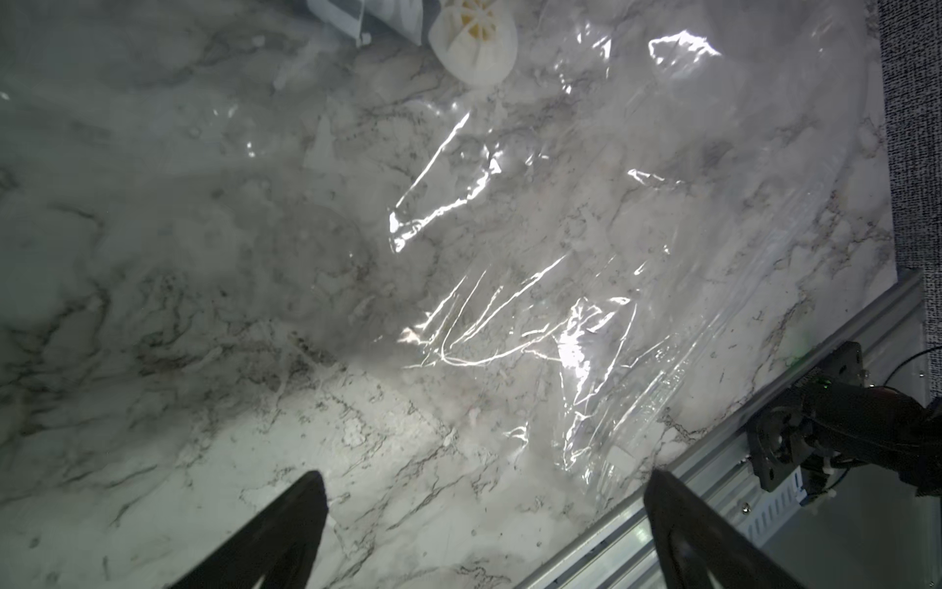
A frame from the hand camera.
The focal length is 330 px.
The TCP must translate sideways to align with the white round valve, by 0.5 centimeters to the left.
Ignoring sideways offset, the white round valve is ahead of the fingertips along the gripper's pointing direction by 16.1 centimeters.
